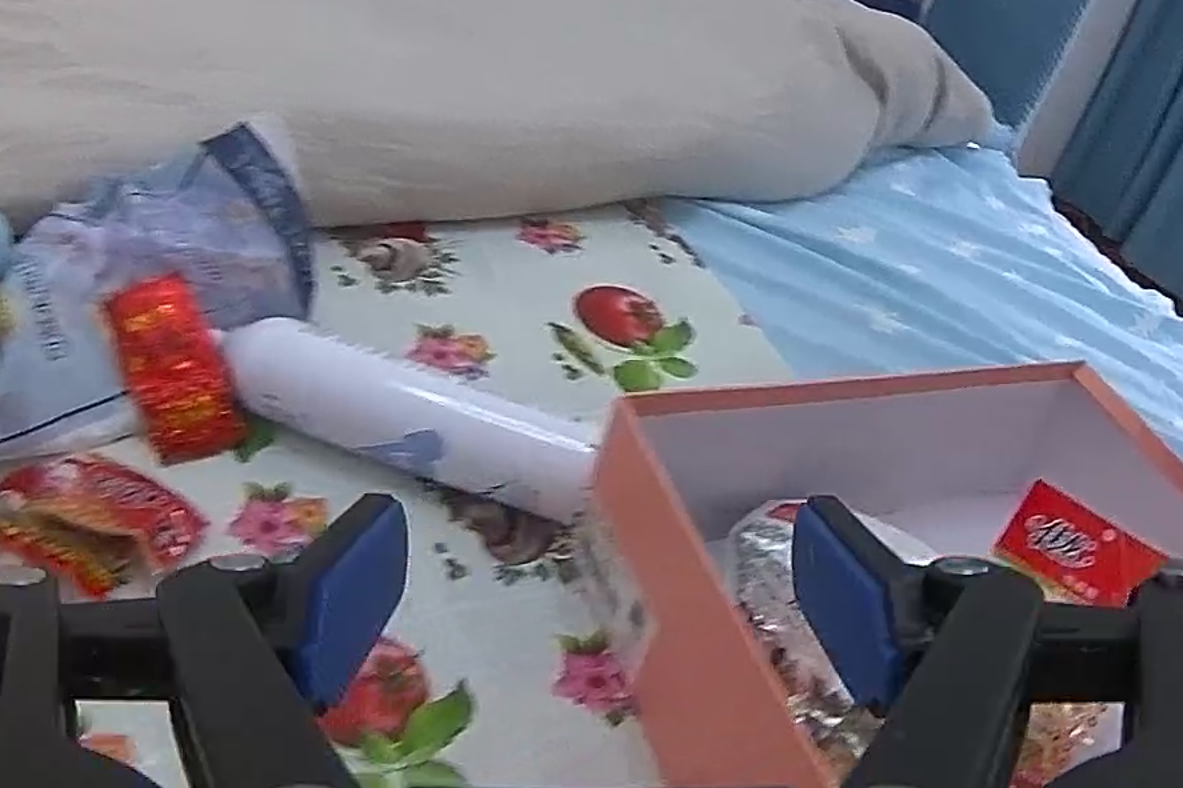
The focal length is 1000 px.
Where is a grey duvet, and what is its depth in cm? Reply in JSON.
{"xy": [203, 75], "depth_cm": 69.5}
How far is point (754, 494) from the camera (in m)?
0.541
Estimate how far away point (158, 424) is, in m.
0.501
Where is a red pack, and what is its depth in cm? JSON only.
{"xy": [1072, 548], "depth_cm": 46.4}
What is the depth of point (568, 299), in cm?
72.0
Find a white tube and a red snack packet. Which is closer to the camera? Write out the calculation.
White tube: at (416, 415), depth ≈ 51.8 cm
Red snack packet: at (90, 522), depth ≈ 42.7 cm
Comparison: 42.7 < 51.8
Answer: red snack packet
